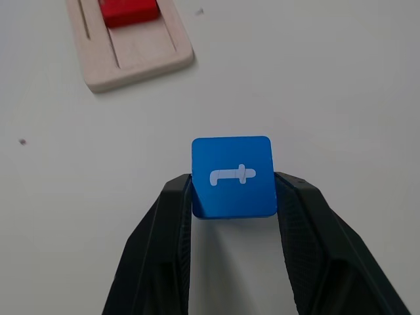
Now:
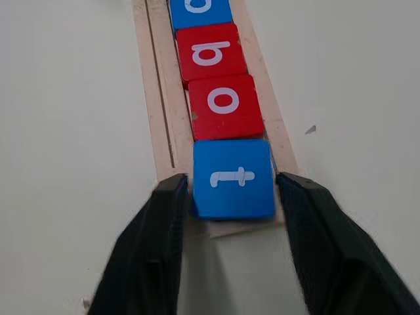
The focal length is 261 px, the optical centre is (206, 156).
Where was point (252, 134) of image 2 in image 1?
moved
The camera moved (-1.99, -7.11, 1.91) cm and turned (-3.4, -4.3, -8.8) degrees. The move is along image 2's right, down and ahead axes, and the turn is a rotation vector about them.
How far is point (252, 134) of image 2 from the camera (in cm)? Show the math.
Match in image 1: it moved, so can't triangulate
Depth by eye ≈ 10.6 cm
